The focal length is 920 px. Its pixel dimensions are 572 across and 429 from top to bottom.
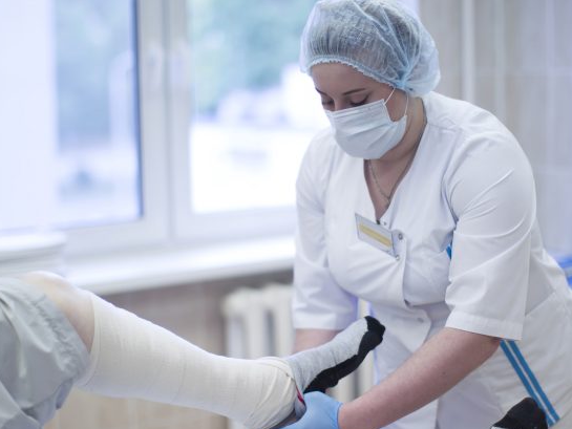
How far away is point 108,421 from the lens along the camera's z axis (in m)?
2.74

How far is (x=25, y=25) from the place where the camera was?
2619 mm

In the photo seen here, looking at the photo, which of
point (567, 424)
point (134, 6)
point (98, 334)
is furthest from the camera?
point (134, 6)

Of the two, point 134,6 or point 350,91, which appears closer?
point 350,91

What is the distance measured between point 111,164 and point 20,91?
0.39 meters

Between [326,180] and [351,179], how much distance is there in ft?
0.20

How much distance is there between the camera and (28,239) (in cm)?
251

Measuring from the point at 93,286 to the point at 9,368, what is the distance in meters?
1.14

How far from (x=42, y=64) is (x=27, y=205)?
0.41 meters

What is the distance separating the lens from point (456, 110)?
1.69m

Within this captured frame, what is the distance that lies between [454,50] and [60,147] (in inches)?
52.4

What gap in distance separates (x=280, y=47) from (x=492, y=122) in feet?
5.21

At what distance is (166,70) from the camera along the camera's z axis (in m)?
2.89

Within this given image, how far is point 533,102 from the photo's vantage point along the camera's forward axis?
2.97 meters

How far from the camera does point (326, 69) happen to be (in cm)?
163

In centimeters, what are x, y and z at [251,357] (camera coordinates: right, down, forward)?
(-11, 44, 281)

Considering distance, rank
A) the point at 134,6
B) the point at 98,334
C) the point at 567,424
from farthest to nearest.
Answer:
the point at 134,6 > the point at 567,424 > the point at 98,334

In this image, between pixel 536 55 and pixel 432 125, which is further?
pixel 536 55

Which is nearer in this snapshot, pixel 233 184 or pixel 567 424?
pixel 567 424

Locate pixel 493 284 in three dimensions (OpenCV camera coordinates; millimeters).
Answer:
(346, 117, 1520)

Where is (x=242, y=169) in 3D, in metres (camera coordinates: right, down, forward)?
(-0.15, -0.16, 3.16)

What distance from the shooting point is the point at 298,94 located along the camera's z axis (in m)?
3.21

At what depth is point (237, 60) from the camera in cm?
307
